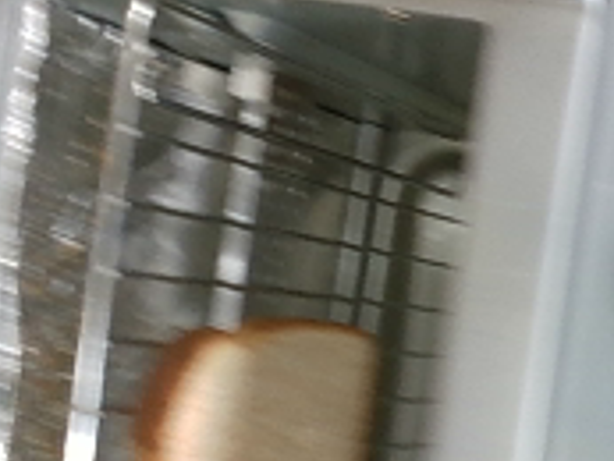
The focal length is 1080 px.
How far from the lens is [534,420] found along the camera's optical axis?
241mm

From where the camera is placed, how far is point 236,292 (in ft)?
1.38

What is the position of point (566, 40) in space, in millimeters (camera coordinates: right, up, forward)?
(58, 42, 241)

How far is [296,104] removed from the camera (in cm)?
42.7

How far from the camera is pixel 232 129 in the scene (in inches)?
16.16

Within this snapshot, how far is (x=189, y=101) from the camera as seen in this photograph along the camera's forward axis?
0.39 m

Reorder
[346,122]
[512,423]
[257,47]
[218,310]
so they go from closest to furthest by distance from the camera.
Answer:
[512,423] → [257,47] → [218,310] → [346,122]

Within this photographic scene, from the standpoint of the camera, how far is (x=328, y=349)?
33.8 cm

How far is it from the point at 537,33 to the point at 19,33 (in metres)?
0.15

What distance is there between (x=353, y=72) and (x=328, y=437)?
4.58 inches

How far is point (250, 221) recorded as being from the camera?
423mm

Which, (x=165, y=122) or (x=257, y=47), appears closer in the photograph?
(x=257, y=47)

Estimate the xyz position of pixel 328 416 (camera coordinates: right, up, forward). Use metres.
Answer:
(0.007, -0.059, 0.342)

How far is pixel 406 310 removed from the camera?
48.5 centimetres

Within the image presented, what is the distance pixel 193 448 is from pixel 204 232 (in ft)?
0.42

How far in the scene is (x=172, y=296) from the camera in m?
0.40

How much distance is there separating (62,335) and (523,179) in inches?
6.97

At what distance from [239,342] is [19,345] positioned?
0.06 meters

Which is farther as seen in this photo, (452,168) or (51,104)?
(452,168)

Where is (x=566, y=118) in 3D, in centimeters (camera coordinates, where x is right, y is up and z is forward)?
(5.8, 2.5, 24.0)

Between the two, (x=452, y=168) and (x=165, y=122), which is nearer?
(x=165, y=122)

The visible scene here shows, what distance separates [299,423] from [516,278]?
0.11m

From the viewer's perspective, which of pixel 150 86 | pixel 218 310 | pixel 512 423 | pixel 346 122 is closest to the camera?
pixel 512 423
